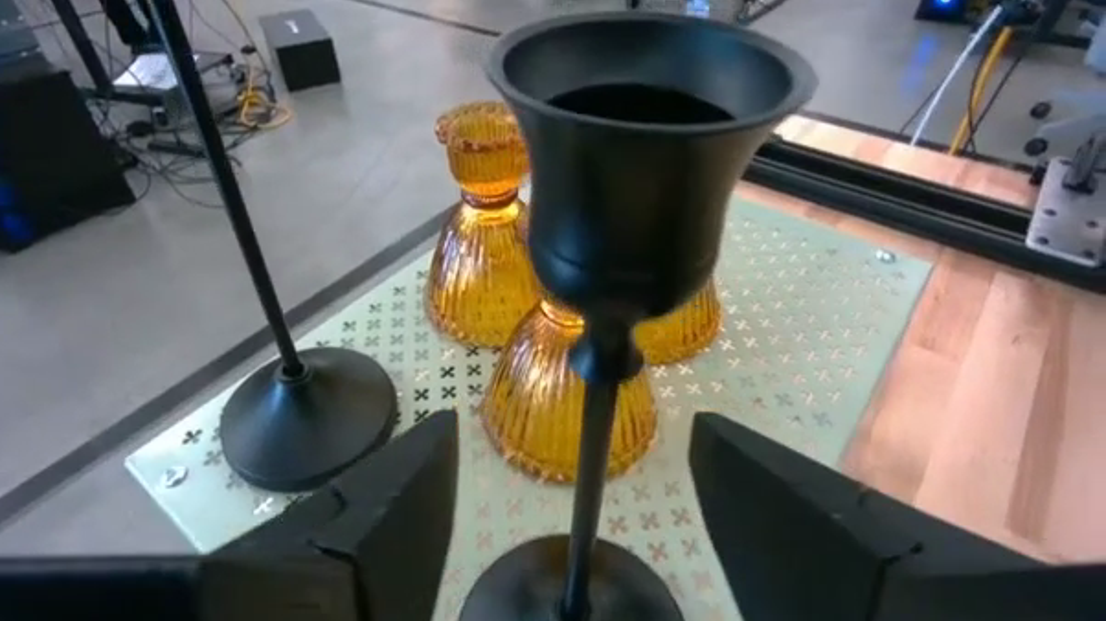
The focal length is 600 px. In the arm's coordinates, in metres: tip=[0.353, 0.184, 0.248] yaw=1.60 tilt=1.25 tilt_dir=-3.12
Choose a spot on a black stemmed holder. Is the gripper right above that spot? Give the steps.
Black stemmed holder: pixel (651, 96)
Where the gripper would land: (578, 436)
Offset right in the picture ≈ 0.008 m
Offset up in the picture ≈ 0.014 m
Picture right, in the arm's axes = (cos(yaw), sin(yaw)) = (cos(1.60), sin(1.60)) = (-0.029, 1.000)
Picture up, in the arm's axes = (-sin(yaw), cos(yaw)) = (-1.000, -0.029)
Move = offset right * picture right + offset up * picture up = 0.008 * (-0.029, 1.000) + 0.014 * (-1.000, -0.029) = (-0.014, 0.008) m
New position = tip + move = (0.353, 0.184) + (-0.014, 0.008) = (0.339, 0.192) m
Distance to move = sqrt((-0.014)^2 + 0.008^2) = 0.016 m
Lined up (within 0.02 m)? 0.016 < 0.02, so yes
